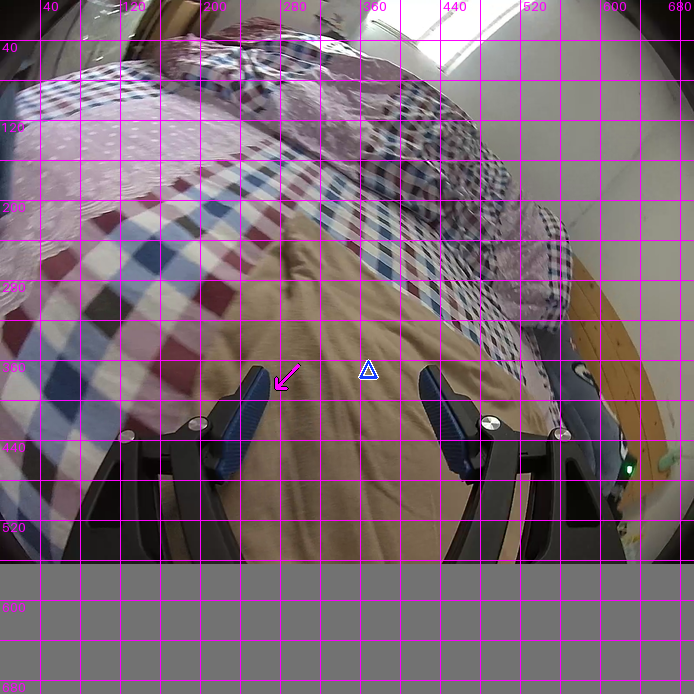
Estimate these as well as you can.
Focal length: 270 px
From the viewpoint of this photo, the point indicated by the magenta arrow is 13 centimeters away.
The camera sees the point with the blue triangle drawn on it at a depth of 18 centimeters.
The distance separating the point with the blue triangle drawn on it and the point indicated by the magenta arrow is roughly 7 centimeters.
